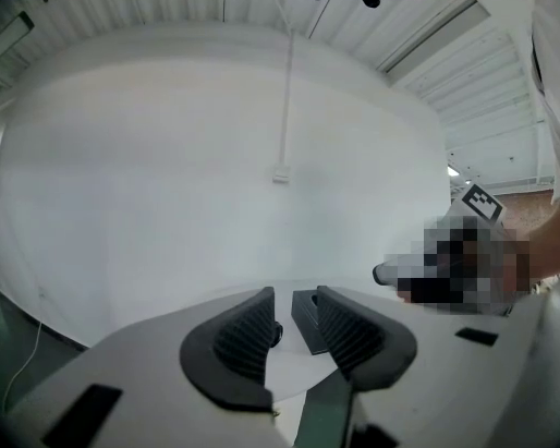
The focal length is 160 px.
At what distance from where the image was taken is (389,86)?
1.034 m

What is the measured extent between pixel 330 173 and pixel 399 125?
906 millimetres

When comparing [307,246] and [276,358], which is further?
[307,246]

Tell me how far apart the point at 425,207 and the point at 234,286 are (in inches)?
63.76

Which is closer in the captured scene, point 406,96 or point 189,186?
point 189,186

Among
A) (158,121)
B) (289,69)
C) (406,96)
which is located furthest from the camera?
(406,96)

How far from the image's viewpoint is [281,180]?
85.2 centimetres

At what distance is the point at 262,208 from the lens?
2.756 feet

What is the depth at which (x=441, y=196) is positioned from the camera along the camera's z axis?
4.021 ft

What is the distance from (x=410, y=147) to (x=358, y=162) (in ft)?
2.203

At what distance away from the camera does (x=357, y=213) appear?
0.973 m

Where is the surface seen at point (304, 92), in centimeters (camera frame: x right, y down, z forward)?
(14.8, -84.8, 86.0)

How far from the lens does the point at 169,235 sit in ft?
2.451

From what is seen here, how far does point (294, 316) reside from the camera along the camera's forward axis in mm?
517

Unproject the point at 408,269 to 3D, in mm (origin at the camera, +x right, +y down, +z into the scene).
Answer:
(144, 55, 155)

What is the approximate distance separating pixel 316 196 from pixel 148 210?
89.5 cm

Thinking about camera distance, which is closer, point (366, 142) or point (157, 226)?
point (157, 226)

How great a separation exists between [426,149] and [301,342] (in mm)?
1871

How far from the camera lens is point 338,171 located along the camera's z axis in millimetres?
930

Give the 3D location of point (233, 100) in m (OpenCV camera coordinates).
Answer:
(-0.275, -0.690, 0.773)

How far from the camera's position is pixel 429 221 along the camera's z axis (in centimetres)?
117.3

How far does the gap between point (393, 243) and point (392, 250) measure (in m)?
0.049

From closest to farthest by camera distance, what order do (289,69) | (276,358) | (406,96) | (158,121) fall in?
(276,358)
(158,121)
(289,69)
(406,96)
